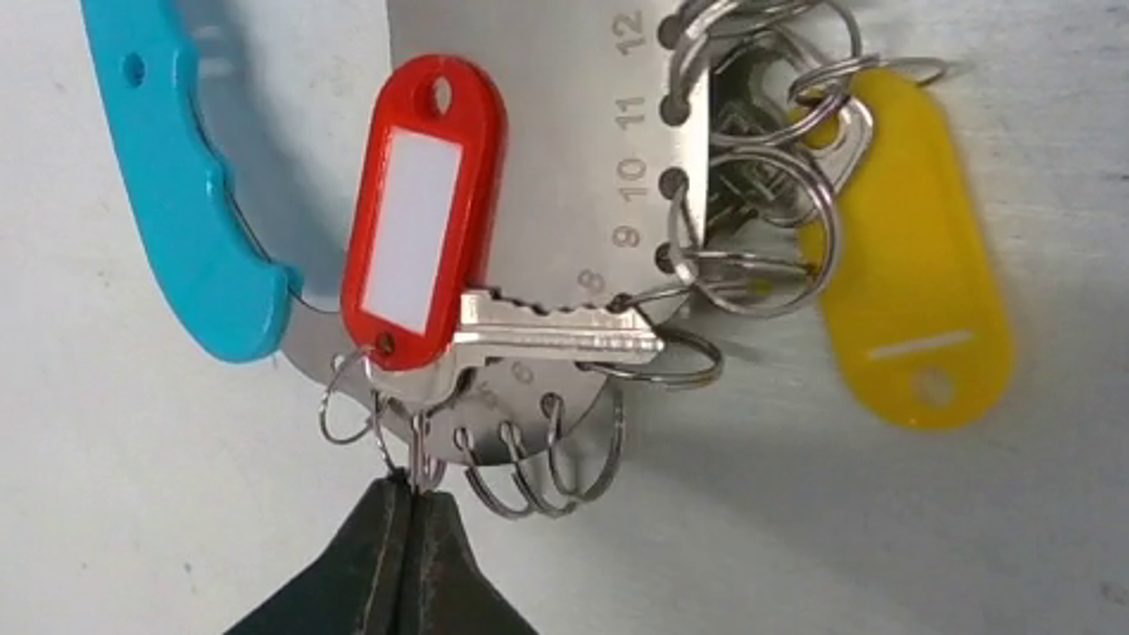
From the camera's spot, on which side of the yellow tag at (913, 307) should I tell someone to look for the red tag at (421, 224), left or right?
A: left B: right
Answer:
A
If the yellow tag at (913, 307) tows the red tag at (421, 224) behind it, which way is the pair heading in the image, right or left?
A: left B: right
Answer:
B
